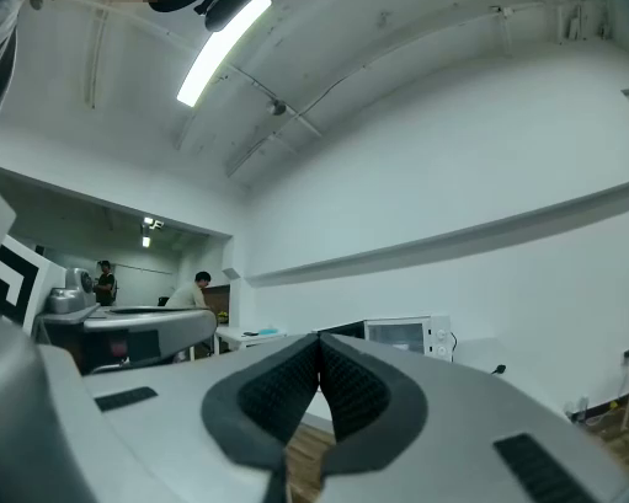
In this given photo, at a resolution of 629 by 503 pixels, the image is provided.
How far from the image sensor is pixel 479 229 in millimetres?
951

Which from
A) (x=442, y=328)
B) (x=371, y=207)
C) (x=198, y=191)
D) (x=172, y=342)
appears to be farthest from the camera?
(x=198, y=191)

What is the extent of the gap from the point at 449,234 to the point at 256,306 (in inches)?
92.05

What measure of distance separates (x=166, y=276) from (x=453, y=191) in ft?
20.697

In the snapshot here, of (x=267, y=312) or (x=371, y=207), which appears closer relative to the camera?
(x=371, y=207)

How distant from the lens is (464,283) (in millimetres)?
998

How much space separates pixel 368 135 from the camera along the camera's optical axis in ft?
4.955

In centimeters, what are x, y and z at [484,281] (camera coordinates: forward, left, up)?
(91.6, -106.9, -19.4)

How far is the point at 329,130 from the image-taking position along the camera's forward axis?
188.2 centimetres

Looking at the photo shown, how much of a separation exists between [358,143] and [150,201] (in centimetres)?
244.4

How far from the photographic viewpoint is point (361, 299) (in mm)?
1481

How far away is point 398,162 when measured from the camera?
4.211 ft

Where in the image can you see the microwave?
(408, 336)

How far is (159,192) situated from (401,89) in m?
2.948

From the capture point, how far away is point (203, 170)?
2.374 meters

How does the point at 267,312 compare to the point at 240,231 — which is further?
the point at 240,231

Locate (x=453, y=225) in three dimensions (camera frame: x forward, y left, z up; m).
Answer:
(0.976, -0.857, 0.157)

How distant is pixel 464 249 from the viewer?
3.378 ft
